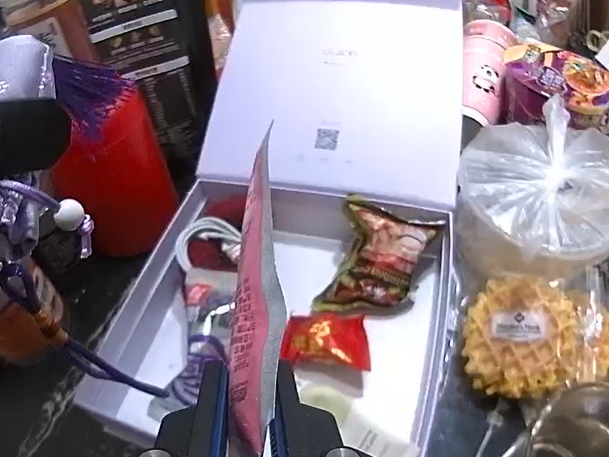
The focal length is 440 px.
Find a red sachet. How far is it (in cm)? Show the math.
Pixel: (329, 341)
Edge pixels: (325, 364), (327, 312)
Size in the image = sqrt((327 - 325)^2 + (364 - 312)^2) = 52 px
Actual size ≈ 3.6 cm
Depth = focal length * actual size / size in the image = 440 * 3.6 / 52 = 30.5 cm
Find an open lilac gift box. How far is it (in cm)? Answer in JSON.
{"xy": [429, 405], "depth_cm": 24.0}
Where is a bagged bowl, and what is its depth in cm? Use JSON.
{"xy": [551, 197], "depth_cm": 25.7}
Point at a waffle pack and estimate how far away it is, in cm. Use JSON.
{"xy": [536, 333], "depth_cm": 24.9}
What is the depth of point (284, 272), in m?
0.37
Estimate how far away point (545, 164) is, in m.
0.27
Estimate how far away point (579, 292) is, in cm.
25.1
